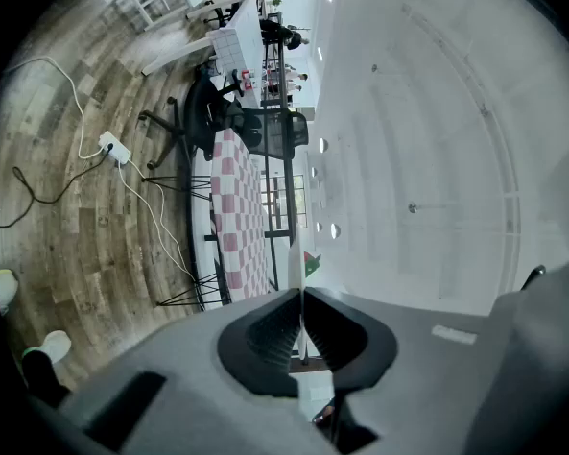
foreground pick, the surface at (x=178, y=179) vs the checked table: The checked table.
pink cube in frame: No.
